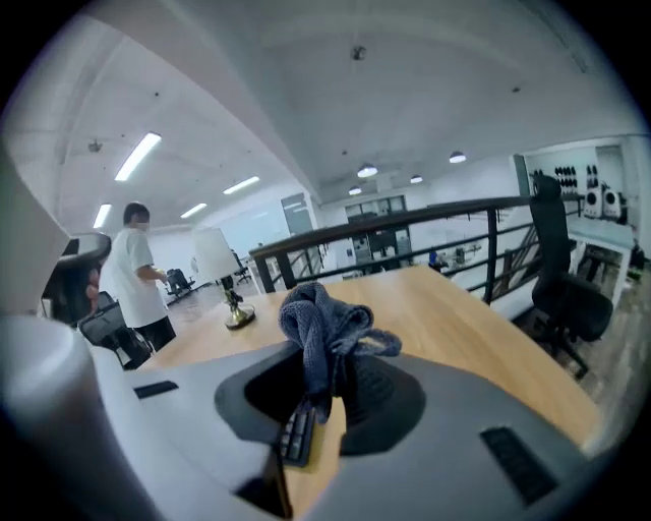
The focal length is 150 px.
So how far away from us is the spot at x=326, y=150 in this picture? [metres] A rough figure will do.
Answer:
3.80 m
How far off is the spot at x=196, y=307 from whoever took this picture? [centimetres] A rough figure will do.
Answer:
317 cm
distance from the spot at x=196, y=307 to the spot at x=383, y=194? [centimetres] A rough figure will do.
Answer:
794 cm
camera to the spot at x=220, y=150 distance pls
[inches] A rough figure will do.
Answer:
108 in
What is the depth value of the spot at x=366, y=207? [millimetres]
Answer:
6618 mm
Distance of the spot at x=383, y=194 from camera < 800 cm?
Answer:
yes
